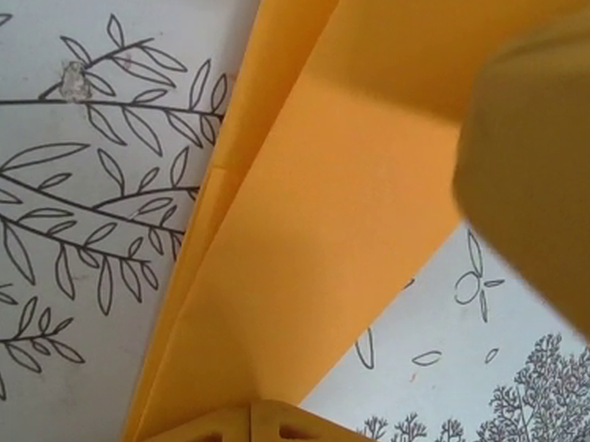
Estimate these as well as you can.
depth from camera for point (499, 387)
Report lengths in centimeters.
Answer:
13.5 cm
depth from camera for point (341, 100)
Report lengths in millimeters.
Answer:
83 mm
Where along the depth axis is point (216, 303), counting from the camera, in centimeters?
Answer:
8.4 cm
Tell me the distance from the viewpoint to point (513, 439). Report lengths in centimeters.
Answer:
14.4 cm
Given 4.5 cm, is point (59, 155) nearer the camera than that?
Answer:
No
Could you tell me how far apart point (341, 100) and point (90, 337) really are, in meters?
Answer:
0.045 m
